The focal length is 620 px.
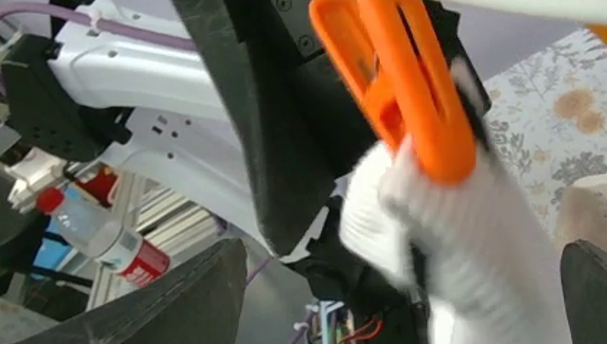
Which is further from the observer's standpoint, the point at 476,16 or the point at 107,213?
the point at 107,213

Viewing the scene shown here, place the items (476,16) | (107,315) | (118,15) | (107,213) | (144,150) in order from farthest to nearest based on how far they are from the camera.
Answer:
(107,213)
(476,16)
(144,150)
(118,15)
(107,315)

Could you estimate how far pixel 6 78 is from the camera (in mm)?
459

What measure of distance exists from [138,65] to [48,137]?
0.130m

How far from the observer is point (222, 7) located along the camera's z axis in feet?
0.808

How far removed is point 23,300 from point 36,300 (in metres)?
0.050

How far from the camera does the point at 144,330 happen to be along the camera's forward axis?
96 mm

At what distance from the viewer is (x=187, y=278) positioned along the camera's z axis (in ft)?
0.382

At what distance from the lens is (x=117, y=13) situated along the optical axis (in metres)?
0.438

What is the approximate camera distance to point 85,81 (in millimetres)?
449

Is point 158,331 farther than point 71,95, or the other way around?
point 71,95

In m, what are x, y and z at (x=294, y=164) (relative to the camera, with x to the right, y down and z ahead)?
(-0.002, -0.003, 0.232)

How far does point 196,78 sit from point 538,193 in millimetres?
397

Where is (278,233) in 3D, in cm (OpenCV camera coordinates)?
(-0.7, 2.0, 20.2)

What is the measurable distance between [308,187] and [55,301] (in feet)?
8.990

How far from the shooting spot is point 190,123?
21.25 inches

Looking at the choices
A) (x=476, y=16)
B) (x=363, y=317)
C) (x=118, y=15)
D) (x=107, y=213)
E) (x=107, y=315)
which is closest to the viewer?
(x=107, y=315)

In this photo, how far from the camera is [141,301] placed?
4.21 inches

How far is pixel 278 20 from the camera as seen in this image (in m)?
0.264

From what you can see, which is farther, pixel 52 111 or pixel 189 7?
pixel 52 111

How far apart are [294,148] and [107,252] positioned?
74.2cm

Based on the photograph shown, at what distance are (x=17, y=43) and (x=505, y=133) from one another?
1.681 ft

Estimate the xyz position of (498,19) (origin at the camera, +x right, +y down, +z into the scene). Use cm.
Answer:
(25.7, -20.1, 79.0)
